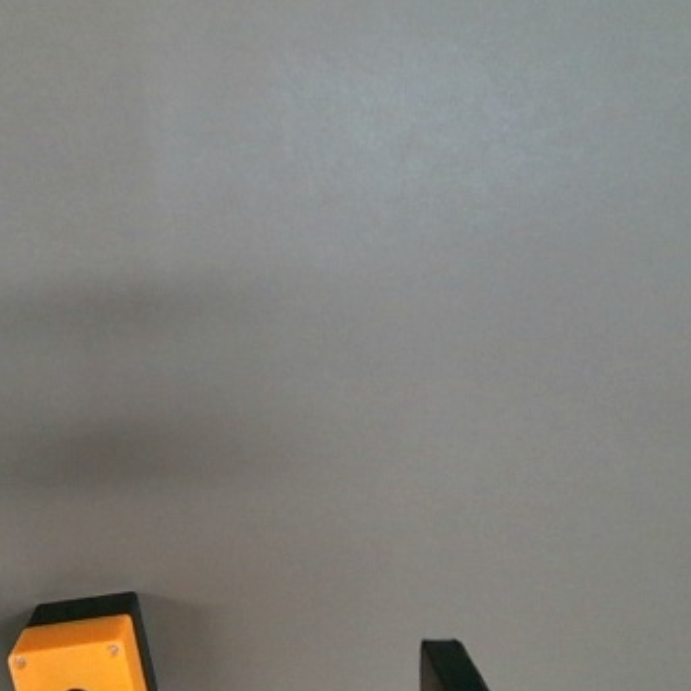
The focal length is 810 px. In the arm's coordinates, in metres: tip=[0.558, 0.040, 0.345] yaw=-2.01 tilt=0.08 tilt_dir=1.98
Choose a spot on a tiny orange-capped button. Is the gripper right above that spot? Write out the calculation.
Tiny orange-capped button: pixel (81, 669)
Where the gripper would land: (245, 356)
Gap right in the image ≈ -0.099 m
Gap up in the image ≈ -0.182 m
Image right, in the arm's axes = (cos(yaw), sin(yaw)) = (cos(-2.01), sin(-2.01)) = (-0.425, -0.905)
Image up, in the arm's axes = (-sin(yaw), cos(yaw)) = (0.905, -0.425)
Move = gap right × image right + gap up × image up = -0.099 × (-0.425, -0.905) + (-0.182) × (0.905, -0.425) = (-0.123, 0.167) m
Goal = tip + move = (0.558, 0.040) + (-0.123, 0.167) = (0.435, 0.207) m
Length of the move = √((-0.123)² + 0.167²) = 0.207 m
Lined up (within 0.02 m)? 0.207 ≥ 0.02, so no
